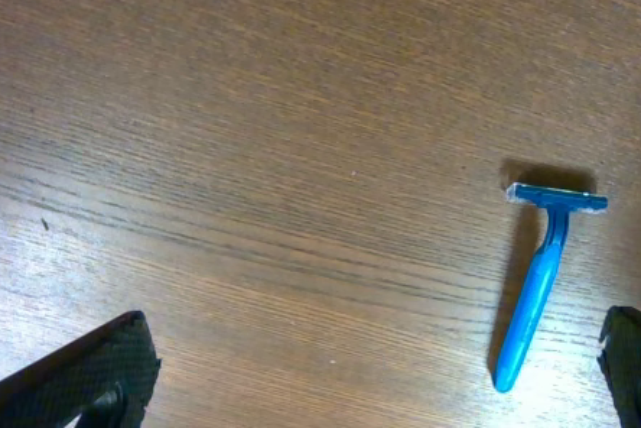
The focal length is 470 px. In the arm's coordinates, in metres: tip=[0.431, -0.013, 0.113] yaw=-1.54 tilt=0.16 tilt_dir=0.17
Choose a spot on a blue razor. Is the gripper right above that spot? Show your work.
Blue razor: pixel (560, 201)
Going straight down, the gripper lands at: (388, 163)
Offset right in the picture ≈ 0.076 m
Offset up in the picture ≈ -0.013 m
Picture right, in the arm's axes = (cos(yaw), sin(yaw)) = (cos(-1.54), sin(-1.54)) = (0.031, -1.000)
Picture up, in the arm's axes = (-sin(yaw), cos(yaw)) = (1.000, 0.031)
Move = offset right × picture right + offset up × picture up = 0.076 × (0.031, -1.000) + (-0.013) × (1.000, 0.031) = (-0.011, -0.076) m
Goal = tip + move = (0.431, -0.013) + (-0.011, -0.076) = (0.420, -0.089) m
Distance to move = √((-0.011)² + (-0.076)²) = 0.077 m
Lined up (within 0.02 m)? 0.077 ≥ 0.02, so no
